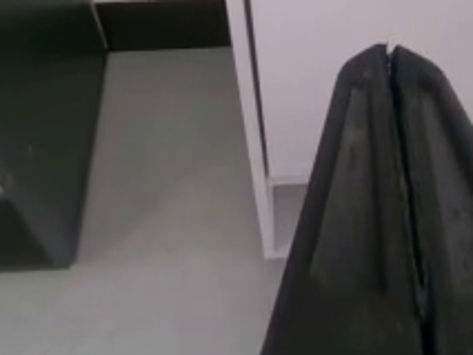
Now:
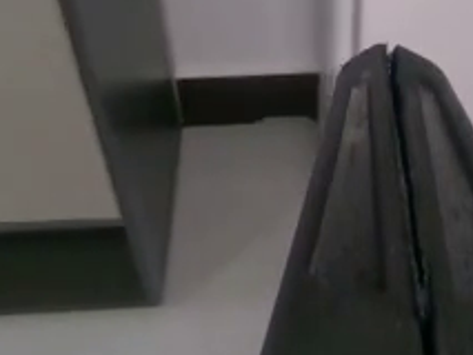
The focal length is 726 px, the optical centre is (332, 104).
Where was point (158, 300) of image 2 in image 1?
[71, 259]
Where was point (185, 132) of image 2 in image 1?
[111, 58]
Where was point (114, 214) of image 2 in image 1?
out of view
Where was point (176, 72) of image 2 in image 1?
out of view
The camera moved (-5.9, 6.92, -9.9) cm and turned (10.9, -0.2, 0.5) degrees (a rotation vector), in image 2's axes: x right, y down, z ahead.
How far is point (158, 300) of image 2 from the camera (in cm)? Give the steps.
In image 1: (71, 259)
Lens distortion: small
With the camera's turn undone = (71, 259) rotated by (-10.9, 0.2, -0.5) degrees = (60, 414)
Shift in y = 414 - 300 = 114 px
Pixels from centre = 414 - 104 = 310 px
Depth = (focal length × move down - pixels from centre × move ahead) / shift = (726 × 6.92 - 310 × (-9.9)) / 114 = (5023.92 - (-3069)) / 114 = 8092.92 / 114 = 71.0 cm
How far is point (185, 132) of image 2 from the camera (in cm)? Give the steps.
In image 1: (111, 58)
Lens distortion: small
With the camera's turn undone = (111, 58) rotated by (-10.9, 0.2, -0.5) degrees = (113, 199)
Shift in x = 113 - 185 = -72 px
Pixels from centre = 113 - 332 = -219 px
Depth = (focal length × move right - pixels from centre × move ahead) / shift = (726 × (-5.9) - (-219) × (-9.9)) / (-72) = (-4283.4 - 2168.1) / (-72) = -6451.5 / (-72) = 89.6 cm
